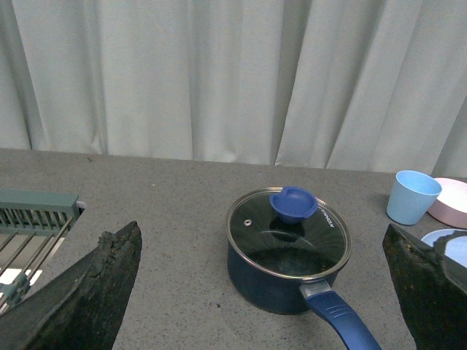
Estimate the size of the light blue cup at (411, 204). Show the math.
True size: about 10.4 cm
Edge pixels: (406, 224), (421, 172)
Size in the image = sqrt((421 - 406)^2 + (224 - 172)^2) = 54 px
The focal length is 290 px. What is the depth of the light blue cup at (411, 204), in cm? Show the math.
Depth = focal length * true size / size in the image = 290 * 10.4 / 54 = 55.9 cm
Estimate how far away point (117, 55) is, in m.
0.577
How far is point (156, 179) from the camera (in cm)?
63.6
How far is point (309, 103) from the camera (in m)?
0.611
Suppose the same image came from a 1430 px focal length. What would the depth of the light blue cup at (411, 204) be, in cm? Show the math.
Depth = focal length * true size / size in the image = 1430 * 10.4 / 54 = 275.4 cm
